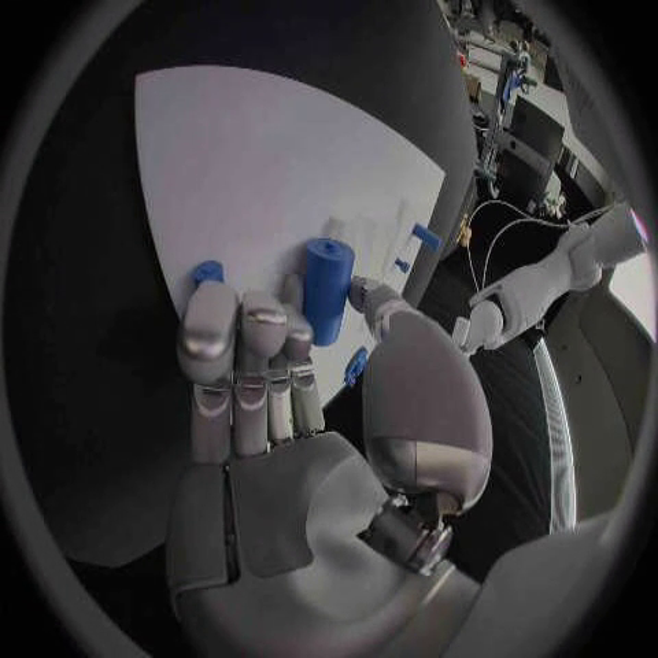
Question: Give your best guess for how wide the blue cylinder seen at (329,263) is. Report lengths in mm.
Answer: 30 mm

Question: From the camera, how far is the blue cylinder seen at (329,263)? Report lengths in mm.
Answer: 113 mm

